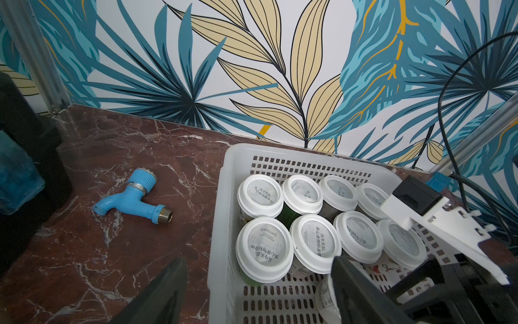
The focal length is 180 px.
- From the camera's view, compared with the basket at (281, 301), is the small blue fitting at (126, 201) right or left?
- left
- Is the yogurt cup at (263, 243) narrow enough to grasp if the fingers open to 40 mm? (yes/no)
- no
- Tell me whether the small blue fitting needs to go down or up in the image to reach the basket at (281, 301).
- down
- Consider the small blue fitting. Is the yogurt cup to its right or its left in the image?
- right
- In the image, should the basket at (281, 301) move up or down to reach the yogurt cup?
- up
